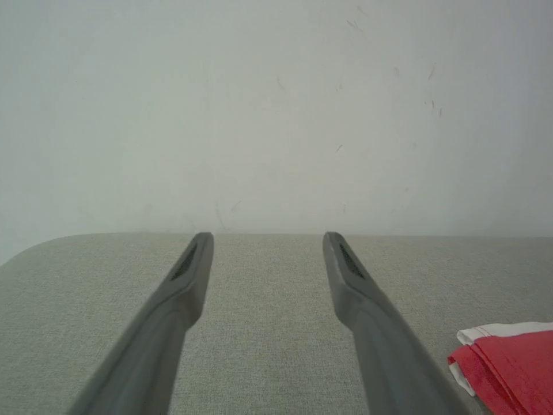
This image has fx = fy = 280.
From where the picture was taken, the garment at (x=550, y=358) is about 18.9 cm away.
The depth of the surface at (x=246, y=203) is 59.9 cm.
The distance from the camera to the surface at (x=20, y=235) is 61.7 cm.
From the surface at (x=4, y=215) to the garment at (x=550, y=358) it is 89.2 cm.
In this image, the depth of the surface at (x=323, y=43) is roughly 48.0 cm.
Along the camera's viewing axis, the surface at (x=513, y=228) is 63.4 cm out.
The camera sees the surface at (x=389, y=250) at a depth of 42.3 cm.
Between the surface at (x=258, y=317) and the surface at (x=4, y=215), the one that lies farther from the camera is the surface at (x=4, y=215).
